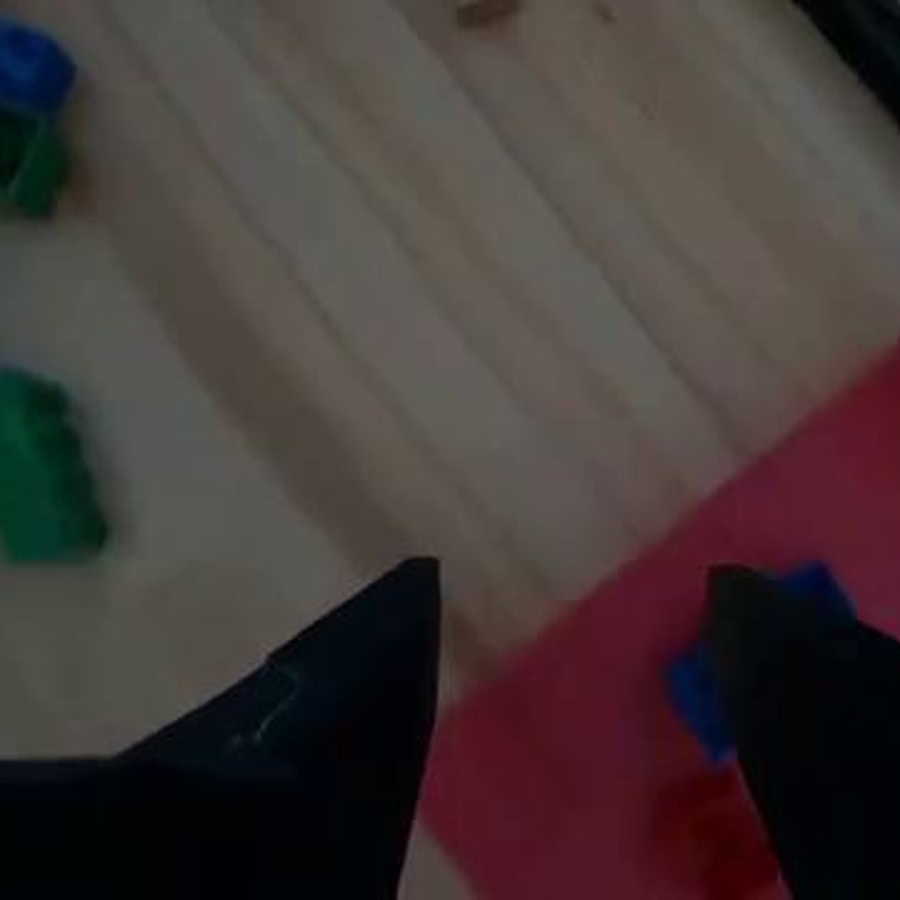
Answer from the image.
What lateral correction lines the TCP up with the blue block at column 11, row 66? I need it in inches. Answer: 7.4 inches to the left or so.
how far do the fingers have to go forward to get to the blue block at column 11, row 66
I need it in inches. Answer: The blue block at column 11, row 66: 8.8 inches.
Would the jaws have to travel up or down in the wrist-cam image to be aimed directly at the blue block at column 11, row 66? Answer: The answer is up.
